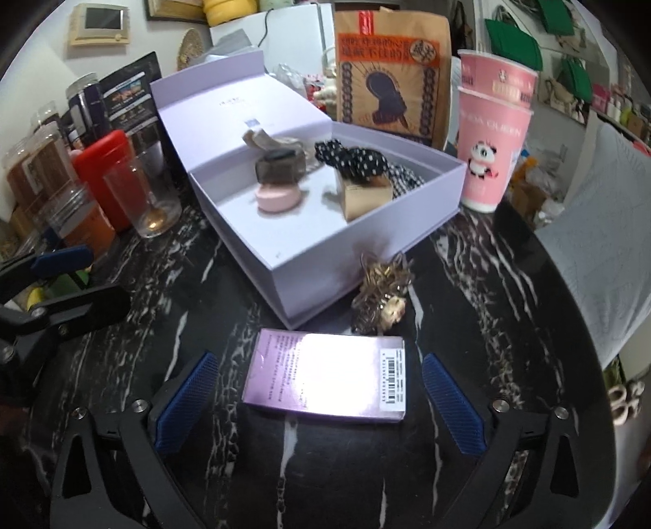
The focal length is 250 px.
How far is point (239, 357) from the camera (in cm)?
16.0
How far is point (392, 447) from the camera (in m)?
0.113
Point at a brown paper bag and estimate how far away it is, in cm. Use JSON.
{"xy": [393, 69], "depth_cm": 22.8}
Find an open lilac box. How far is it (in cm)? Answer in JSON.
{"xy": [366, 252], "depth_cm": 17.3}
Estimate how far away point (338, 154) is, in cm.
21.7
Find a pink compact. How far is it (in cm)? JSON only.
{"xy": [279, 197], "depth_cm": 24.7}
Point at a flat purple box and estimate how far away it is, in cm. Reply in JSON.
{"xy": [330, 377], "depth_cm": 13.1}
